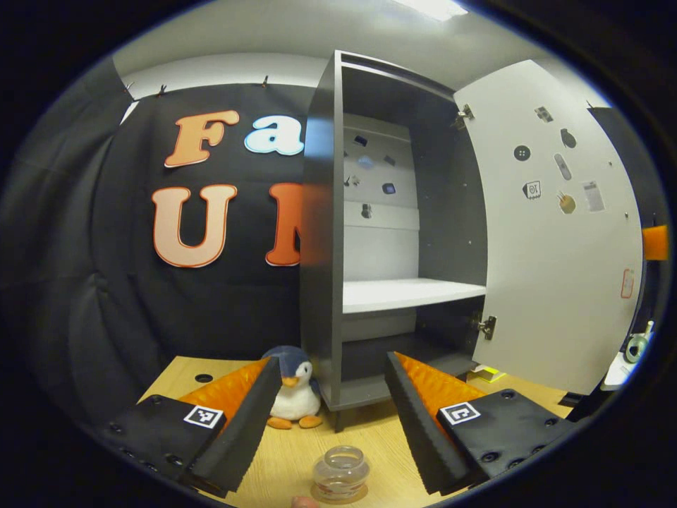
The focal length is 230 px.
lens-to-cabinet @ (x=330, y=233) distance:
31.3 cm
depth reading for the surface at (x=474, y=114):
38.7 cm
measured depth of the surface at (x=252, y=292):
67.5 cm
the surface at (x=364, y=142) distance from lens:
65.8 cm
